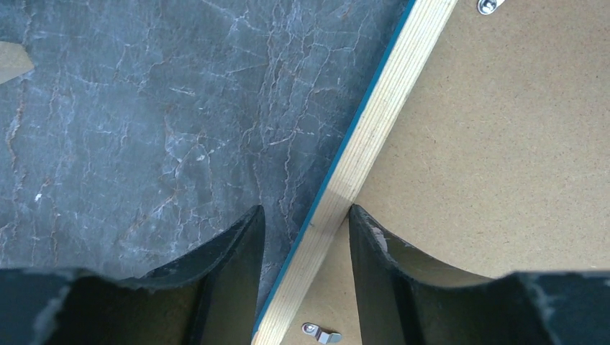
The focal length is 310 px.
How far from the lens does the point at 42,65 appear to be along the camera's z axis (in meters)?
0.149

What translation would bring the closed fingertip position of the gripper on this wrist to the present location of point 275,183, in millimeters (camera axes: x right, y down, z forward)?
(-16, -13, 10)

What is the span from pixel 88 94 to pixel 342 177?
0.429ft

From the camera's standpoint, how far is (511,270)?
0.156 meters

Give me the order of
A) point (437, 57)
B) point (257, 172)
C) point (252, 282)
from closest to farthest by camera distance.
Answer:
point (252, 282)
point (437, 57)
point (257, 172)

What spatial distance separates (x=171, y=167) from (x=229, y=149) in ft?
0.108

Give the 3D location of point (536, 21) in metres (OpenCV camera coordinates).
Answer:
(0.091, -0.061, 0.124)

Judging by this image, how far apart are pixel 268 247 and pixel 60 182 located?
119mm

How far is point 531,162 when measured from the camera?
5.49 inches

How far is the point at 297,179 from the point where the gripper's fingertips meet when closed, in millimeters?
18

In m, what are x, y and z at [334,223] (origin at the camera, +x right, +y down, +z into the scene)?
(0.011, 0.024, 0.147)

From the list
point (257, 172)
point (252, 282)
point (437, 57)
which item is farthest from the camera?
point (257, 172)

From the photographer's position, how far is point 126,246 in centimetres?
17.6

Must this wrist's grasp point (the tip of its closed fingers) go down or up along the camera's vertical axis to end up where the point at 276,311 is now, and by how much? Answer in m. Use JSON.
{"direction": "down", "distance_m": 0.054}

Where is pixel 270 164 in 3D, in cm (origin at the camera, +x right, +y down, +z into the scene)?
(-2.0, -0.5, 15.7)

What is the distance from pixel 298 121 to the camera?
0.149m

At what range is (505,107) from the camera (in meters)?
0.134

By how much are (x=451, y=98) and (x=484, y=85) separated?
0.047ft

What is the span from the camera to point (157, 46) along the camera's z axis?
0.470 feet

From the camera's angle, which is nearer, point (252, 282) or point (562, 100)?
point (252, 282)

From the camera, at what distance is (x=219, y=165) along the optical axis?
159 millimetres

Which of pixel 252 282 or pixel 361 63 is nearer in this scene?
pixel 252 282

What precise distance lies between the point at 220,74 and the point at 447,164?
11.3 centimetres

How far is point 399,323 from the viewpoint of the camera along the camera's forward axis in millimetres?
62

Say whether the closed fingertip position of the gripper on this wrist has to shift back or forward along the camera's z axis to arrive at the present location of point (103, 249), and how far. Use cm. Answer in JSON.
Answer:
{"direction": "forward", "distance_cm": 2.9}

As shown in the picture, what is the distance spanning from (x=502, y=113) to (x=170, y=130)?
15.5 centimetres
